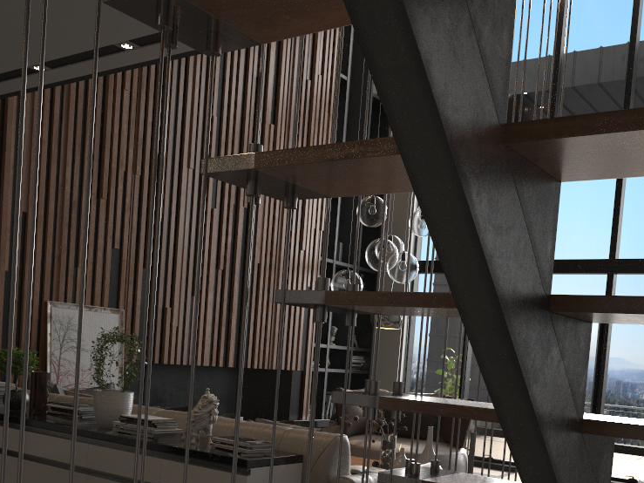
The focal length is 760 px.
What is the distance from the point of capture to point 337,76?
69.2 inches

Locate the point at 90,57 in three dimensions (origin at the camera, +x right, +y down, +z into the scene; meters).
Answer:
(-1.21, -0.93, 4.34)

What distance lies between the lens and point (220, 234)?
25.1ft

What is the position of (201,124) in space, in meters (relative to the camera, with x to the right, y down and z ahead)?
(-1.11, -1.05, 7.54)

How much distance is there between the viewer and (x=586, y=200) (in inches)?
351

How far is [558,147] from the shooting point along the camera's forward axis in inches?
45.3

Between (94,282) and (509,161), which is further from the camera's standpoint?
(94,282)

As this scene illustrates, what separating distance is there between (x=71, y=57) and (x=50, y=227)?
2.14 m

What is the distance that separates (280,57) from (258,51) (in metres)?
0.33

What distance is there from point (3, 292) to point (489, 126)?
5.39 metres

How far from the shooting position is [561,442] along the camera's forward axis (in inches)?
54.0

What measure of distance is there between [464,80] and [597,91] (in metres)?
8.68

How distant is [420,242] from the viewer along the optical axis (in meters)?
10.1

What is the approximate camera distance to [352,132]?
33.4 feet

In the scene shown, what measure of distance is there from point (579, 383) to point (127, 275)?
5740 mm

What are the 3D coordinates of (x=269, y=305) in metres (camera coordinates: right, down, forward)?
(-0.56, 0.68, 8.16)

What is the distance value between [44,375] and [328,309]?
3412mm

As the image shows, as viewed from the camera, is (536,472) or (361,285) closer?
(536,472)

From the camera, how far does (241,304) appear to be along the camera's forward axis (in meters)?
7.87

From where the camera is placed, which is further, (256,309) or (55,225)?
(256,309)

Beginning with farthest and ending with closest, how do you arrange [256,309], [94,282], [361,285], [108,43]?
[256,309] > [94,282] > [361,285] > [108,43]

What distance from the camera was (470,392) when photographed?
9.33m

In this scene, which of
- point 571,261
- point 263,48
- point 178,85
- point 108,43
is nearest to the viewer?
point 263,48
